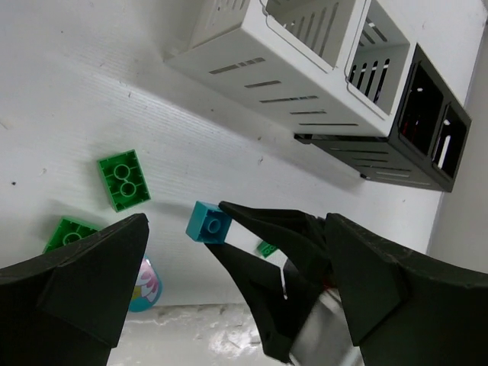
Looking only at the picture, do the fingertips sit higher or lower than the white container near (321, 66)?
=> The fingertips are lower in the picture.
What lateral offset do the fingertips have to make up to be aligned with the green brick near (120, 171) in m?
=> Close to 0.102 m left.
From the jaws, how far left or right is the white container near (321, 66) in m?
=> Estimate: 0.062 m right.
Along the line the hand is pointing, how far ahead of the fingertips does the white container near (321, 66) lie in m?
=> Roughly 0.124 m.
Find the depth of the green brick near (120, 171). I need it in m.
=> Approximately 0.256 m.
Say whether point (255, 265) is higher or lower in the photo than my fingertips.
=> In the photo, point (255, 265) appears lower than the fingertips.
